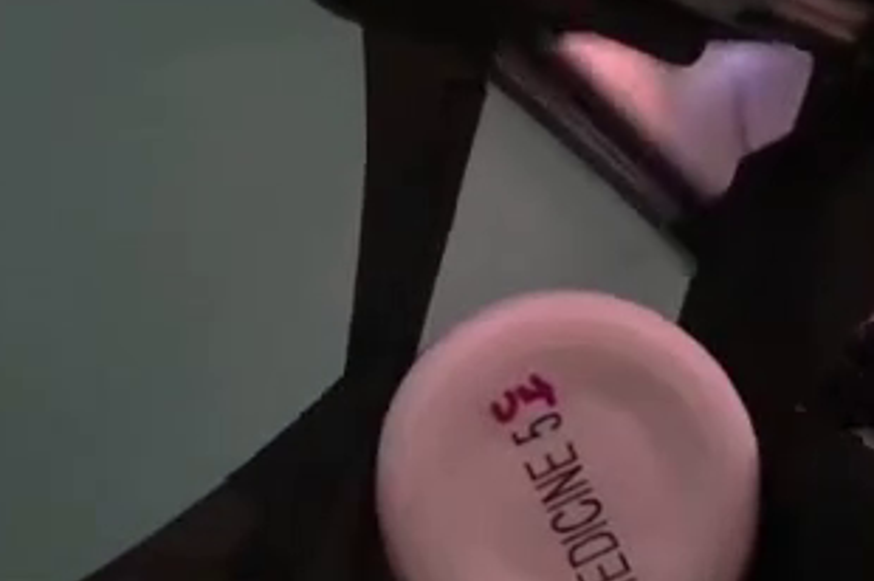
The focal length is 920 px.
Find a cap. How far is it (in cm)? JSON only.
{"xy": [570, 492], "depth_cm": 7.9}
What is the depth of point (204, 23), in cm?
34.9
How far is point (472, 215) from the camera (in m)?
0.419
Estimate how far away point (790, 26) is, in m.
0.128
